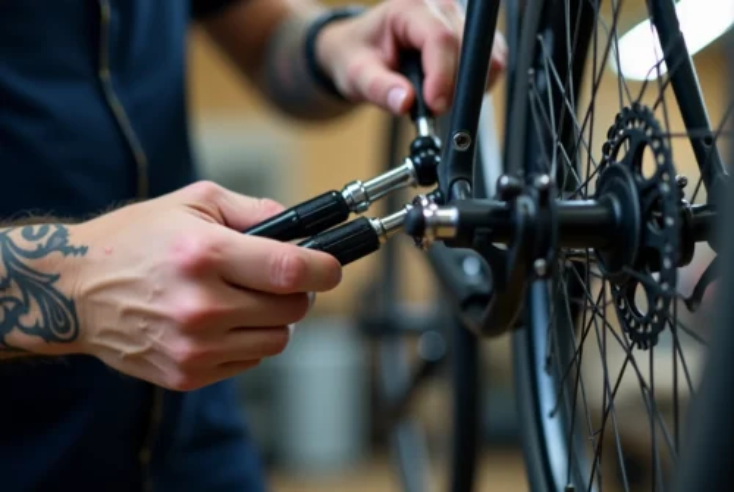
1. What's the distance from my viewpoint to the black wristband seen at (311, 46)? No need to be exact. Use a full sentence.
The range from the camera to the black wristband seen at (311, 46) is 108 cm.
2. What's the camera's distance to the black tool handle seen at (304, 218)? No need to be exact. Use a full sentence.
The black tool handle seen at (304, 218) sits 79 cm from the camera.
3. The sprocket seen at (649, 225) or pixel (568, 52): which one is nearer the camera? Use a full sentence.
When the sprocket seen at (649, 225) and pixel (568, 52) are compared by distance to the camera, the closer is the sprocket seen at (649, 225).
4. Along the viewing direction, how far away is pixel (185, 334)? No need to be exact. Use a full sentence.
The depth of pixel (185, 334) is 76 cm.
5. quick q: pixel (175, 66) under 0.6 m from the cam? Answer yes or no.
No
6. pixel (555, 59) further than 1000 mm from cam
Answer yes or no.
No
